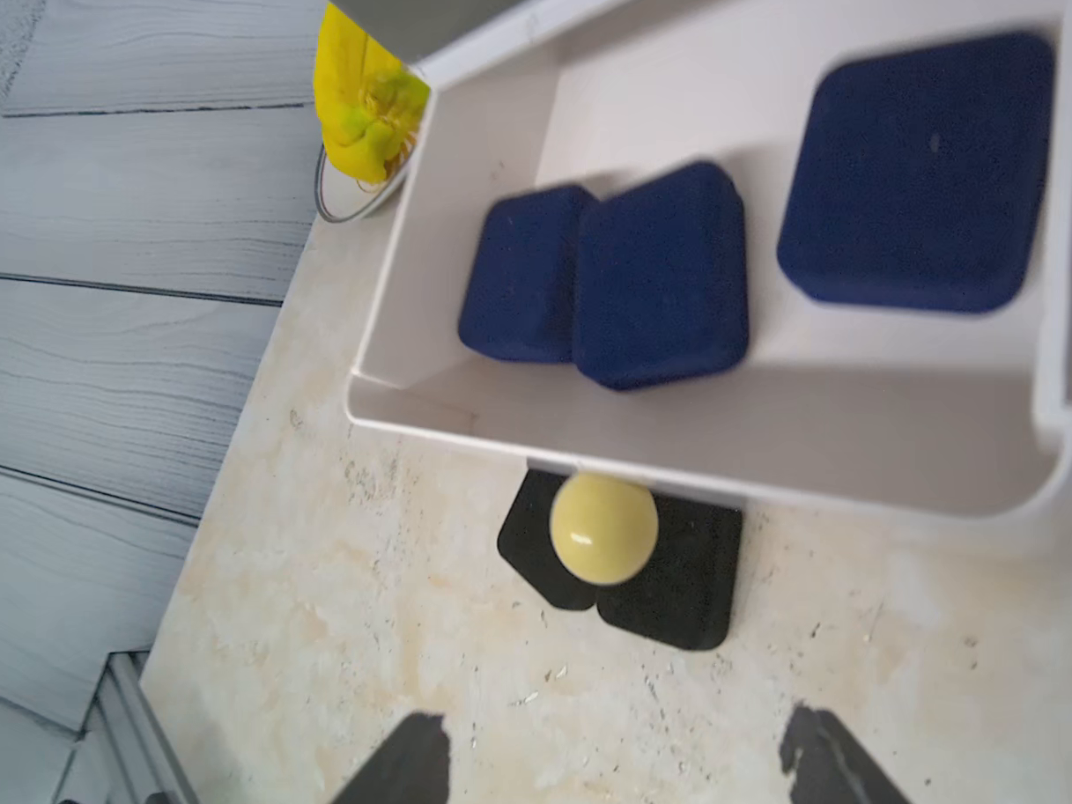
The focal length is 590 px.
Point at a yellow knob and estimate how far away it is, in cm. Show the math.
Location: (602, 527)
Edges: (550, 517), (655, 543)
Apparent size = sqrt((655 - 550)^2 + (543 - 517)^2) = 108 px
Physical size: about 2.9 cm
Depth = focal length * physical size / apparent size = 590 * 2.9 / 108 = 15.8 cm
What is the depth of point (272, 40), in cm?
61.1
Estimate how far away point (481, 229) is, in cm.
23.4
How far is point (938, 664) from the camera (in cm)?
19.0
